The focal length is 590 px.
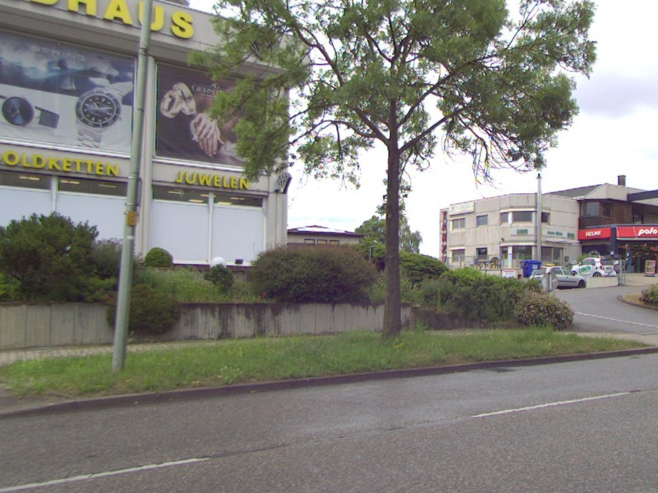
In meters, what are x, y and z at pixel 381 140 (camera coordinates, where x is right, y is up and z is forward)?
(1.10, 2.07, 12.05)

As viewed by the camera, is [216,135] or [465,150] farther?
[216,135]

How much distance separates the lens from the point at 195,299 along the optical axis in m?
16.4

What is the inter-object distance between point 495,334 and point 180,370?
7328mm

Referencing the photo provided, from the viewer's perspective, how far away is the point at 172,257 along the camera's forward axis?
2177cm

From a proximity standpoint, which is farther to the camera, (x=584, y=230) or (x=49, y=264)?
(x=584, y=230)

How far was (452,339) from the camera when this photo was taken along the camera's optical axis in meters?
12.5

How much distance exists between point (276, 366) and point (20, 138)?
1429cm

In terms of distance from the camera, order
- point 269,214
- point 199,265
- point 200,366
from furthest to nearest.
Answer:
point 269,214, point 199,265, point 200,366

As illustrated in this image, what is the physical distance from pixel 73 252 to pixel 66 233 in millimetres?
678

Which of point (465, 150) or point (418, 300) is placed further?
point (418, 300)

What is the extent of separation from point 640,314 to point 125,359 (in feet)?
61.3

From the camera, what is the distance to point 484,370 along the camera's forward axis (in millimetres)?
10326

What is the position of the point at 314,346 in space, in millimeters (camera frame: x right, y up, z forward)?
(-254, -1779, 10884)

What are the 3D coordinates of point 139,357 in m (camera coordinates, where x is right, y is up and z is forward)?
(-3.15, -1.80, 10.14)

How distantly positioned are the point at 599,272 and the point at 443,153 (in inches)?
1077

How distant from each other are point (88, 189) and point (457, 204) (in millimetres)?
36853

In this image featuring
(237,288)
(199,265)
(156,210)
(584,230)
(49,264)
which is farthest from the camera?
(584,230)

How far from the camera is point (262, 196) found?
919 inches

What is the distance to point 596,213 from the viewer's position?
1967 inches

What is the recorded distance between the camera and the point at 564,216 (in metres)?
50.1

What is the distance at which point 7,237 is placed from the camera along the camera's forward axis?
14.7 metres

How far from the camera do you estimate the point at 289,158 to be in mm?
14422
